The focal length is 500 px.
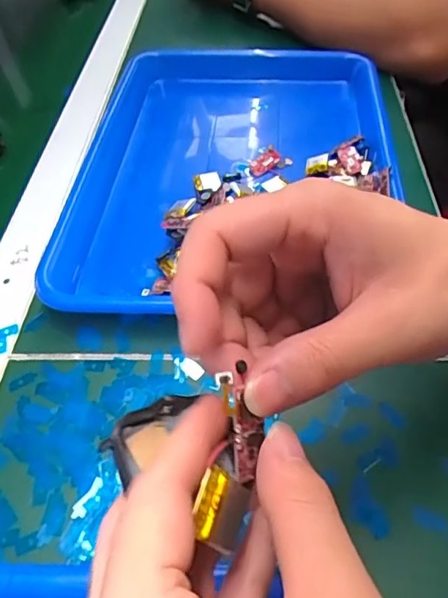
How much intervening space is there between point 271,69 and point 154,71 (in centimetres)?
12.0

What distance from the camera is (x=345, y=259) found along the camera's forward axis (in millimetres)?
174

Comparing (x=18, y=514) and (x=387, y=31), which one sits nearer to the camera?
(x=18, y=514)

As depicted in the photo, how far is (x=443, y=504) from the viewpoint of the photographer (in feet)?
0.853

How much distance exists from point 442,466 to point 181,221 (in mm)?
226

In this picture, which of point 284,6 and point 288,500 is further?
point 284,6

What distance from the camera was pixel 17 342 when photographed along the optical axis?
13.32 inches

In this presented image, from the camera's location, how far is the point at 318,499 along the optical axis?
0.144m

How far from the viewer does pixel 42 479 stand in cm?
28.5

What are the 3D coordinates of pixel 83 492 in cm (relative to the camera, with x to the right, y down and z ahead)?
(-7.2, 9.9, 27.6)

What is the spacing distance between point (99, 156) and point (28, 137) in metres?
1.059

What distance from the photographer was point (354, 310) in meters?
0.174

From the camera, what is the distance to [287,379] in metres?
0.168

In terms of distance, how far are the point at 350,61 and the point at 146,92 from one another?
210mm

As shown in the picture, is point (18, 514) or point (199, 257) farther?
point (18, 514)

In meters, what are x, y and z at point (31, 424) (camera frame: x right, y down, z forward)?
(-0.108, 0.070, 0.303)

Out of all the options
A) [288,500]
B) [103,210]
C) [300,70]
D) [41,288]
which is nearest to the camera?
[288,500]

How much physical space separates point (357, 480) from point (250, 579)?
0.123 m

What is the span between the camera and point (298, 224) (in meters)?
0.171

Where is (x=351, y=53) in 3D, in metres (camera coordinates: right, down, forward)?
(0.129, -0.249, 0.485)

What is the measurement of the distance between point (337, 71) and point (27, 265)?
35.1 cm

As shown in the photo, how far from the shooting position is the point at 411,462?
275 mm

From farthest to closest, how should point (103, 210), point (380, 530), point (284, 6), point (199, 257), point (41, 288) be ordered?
point (284, 6) > point (103, 210) > point (41, 288) > point (380, 530) > point (199, 257)
